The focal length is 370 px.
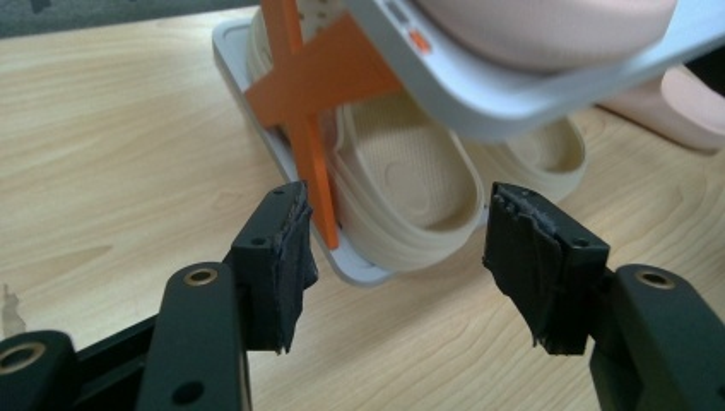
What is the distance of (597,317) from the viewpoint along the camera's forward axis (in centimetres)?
7.3

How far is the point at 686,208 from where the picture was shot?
0.360m

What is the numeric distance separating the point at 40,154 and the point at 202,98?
112 mm

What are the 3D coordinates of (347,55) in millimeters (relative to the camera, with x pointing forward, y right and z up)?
(148, -6, 60)

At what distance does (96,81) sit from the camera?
0.279 m

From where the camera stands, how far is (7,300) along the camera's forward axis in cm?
20.0

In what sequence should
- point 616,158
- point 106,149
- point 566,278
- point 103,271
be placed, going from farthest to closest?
point 616,158 > point 106,149 > point 103,271 > point 566,278

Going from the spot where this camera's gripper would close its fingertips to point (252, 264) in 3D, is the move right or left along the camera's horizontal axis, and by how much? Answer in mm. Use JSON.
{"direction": "left", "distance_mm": 31}

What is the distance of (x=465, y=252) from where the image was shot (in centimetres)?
28.0

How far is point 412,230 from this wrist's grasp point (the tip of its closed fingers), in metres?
0.099

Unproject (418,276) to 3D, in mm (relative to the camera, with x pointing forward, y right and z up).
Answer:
(262, 39, -50)

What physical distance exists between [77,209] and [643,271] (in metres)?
0.283

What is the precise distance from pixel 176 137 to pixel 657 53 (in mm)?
281

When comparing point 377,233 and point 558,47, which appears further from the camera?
point 377,233

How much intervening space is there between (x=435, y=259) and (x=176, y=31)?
29.2 centimetres

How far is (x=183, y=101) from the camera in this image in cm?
28.8

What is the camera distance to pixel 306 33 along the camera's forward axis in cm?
18.4

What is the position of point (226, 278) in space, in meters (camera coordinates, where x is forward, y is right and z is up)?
(0.069, -0.025, -0.013)

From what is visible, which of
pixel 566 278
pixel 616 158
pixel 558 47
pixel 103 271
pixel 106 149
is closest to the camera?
pixel 566 278

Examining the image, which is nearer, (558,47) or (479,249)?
(558,47)

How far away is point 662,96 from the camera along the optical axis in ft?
1.246

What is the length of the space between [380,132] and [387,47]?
14.5 cm

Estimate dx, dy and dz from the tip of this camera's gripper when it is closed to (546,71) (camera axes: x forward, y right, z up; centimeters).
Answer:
(1.0, 5.0, 4.6)

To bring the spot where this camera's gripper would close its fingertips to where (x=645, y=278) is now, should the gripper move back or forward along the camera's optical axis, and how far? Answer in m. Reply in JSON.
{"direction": "back", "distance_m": 0.044}

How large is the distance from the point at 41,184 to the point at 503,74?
276 millimetres

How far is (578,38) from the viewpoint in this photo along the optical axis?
110mm

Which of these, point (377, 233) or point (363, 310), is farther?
point (363, 310)
